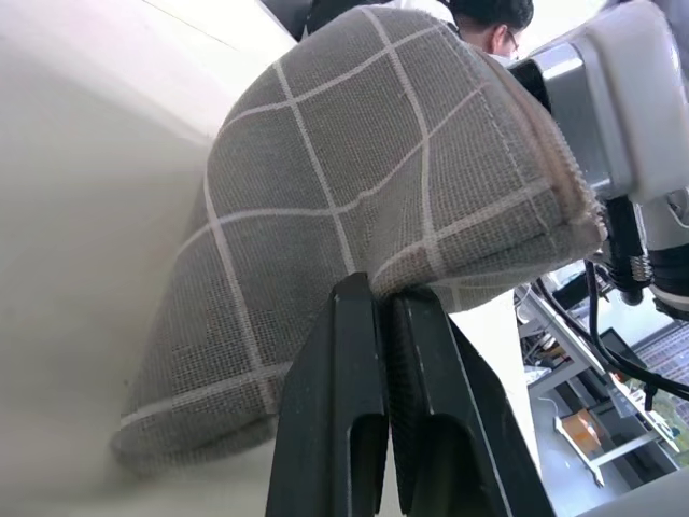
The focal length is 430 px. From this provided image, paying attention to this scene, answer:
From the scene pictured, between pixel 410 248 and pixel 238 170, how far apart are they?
0.07 m

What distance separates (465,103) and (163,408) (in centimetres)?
9.5

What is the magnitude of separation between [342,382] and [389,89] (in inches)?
3.48

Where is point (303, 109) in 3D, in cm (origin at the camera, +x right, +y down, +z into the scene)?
(-1.3, -4.7, 13.1)

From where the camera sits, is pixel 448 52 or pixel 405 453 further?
pixel 448 52

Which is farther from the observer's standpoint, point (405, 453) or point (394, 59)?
point (394, 59)

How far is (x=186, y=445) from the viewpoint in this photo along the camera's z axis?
94 millimetres

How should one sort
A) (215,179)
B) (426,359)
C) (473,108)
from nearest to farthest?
(426,359) < (473,108) < (215,179)

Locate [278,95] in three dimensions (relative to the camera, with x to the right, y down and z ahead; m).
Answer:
(-0.021, -0.052, 0.134)

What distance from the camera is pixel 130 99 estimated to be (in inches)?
8.01

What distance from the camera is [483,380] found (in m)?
0.07

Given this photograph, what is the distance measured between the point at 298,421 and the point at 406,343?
0.02 meters

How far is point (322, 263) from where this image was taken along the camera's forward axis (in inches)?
4.37

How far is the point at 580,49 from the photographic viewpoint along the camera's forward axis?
114 millimetres

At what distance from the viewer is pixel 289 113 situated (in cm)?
13.2

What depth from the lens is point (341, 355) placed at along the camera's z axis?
6.5cm

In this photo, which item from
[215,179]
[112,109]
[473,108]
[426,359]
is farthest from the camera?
[112,109]

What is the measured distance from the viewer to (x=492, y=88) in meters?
0.09

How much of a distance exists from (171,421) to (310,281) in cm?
4.5

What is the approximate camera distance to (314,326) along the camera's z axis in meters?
0.07

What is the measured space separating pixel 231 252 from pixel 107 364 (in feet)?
0.13

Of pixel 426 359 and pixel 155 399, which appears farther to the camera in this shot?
pixel 155 399

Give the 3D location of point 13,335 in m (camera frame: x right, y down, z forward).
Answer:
(-0.076, 0.017, 0.097)
